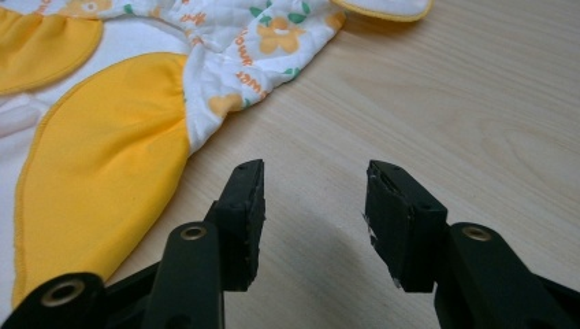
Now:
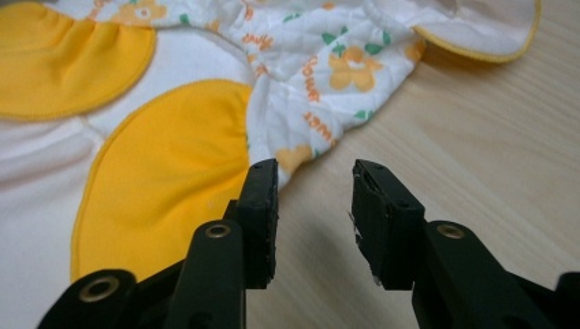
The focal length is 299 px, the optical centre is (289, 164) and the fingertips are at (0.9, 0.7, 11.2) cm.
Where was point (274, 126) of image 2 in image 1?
[208, 82]
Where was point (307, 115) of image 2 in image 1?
[239, 73]
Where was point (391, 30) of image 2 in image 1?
[309, 1]
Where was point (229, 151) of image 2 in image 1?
[167, 106]
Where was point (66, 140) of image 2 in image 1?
[12, 110]
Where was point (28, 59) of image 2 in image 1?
out of view
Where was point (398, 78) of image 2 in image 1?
[320, 41]
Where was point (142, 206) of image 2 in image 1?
[86, 155]
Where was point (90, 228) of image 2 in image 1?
[34, 177]
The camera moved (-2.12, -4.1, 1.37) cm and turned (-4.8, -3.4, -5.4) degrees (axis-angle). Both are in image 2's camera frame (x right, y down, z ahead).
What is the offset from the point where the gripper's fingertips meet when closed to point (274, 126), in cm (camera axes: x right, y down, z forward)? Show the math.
In image 1: (208, 82)
Lens distortion: small
With the camera's turn undone = (208, 82) rotated by (4.8, 3.4, 5.4) degrees = (234, 49)
Parallax in y = 49 - 126 = -77 px
Pixels from centre = 49 - 164 = -115 px
Depth = (focal length * move down - pixels from centre * move ahead) / parallax = (299 * (-4.1) - (-115) * 1.37) / (-77) = (-1225.9 - (-157.55)) / (-77) = -1068.35 / (-77) = 13.9 cm
Right of the camera = (x - centre x) * depth / focal length = (274 - 289) * 13.9 / 299 = -0.7 cm
Down from the camera = (y - centre y) * depth / focal length = (126 - 164) * 13.9 / 299 = -1.8 cm
From the fingertips = (right, down, depth) - fingertips = (-0.7, -1.8, 13.9) - (0.9, 0.7, 11.2) = (-1.6, -2.5, 2.7) cm
Would the fingertips close on that exact spot? no
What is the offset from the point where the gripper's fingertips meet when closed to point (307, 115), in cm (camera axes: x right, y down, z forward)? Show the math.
In image 1: (239, 73)
Lens distortion: small
With the camera's turn undone = (239, 73) rotated by (4.8, 3.4, 5.4) degrees = (266, 42)
Parallax in y = 42 - 115 = -73 px
Pixels from centre = 42 - 164 = -122 px
Depth = (focal length * move down - pixels from centre * move ahead) / parallax = (299 * (-4.1) - (-122) * 1.37) / (-73) = (-1225.9 - (-167.14)) / (-73) = -1058.76 / (-73) = 14.5 cm
Right of the camera = (x - centre x) * depth / focal length = (307 - 289) * 14.5 / 299 = 0.9 cm
Down from the camera = (y - centre y) * depth / focal length = (115 - 164) * 14.5 / 299 = -2.4 cm
From the fingertips = (right, down, depth) - fingertips = (0.9, -2.4, 14.5) - (0.9, 0.7, 11.2) = (0.0, -3.1, 3.3) cm
Would the fingertips close on that exact spot? no
